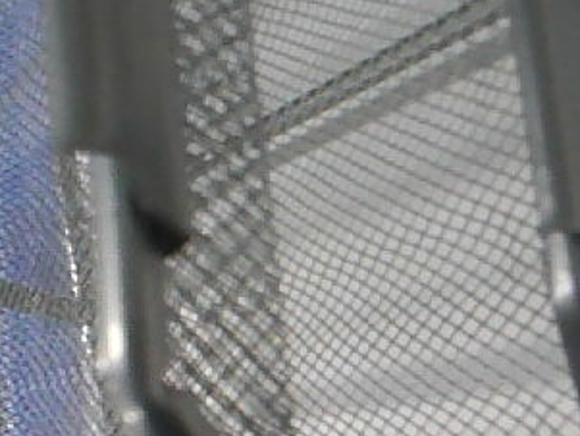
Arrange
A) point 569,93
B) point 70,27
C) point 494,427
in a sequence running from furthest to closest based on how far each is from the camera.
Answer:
point 494,427
point 569,93
point 70,27

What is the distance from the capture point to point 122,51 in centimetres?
7.8

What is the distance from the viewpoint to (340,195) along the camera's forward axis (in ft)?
0.836

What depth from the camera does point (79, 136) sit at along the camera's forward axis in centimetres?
7.5

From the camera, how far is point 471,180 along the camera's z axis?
21.6 cm

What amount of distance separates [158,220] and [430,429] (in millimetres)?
170

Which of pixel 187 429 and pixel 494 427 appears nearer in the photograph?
pixel 187 429

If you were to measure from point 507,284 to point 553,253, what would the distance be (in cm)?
9.8

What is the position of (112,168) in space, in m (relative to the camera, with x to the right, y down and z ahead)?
(-0.014, -0.004, 0.075)

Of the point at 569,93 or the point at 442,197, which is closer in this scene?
the point at 569,93

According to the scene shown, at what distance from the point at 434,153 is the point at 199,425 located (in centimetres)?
15.8

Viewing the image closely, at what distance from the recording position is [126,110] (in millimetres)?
76

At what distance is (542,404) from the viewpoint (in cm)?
20.7

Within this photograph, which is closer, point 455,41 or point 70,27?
point 70,27

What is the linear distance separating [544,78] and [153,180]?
0.199 feet

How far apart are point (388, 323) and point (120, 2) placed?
0.558ft

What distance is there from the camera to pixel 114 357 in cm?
7.5

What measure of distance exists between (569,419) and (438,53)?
8.9 cm

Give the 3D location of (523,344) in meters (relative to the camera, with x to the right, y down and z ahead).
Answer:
(0.051, 0.028, 0.210)

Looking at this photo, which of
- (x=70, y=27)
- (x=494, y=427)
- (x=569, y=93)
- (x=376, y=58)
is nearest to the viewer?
(x=70, y=27)

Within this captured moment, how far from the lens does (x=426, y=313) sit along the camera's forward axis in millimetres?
228

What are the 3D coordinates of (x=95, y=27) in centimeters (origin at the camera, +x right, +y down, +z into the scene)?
(-1.6, -1.5, 7.7)

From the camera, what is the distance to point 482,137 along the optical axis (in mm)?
215
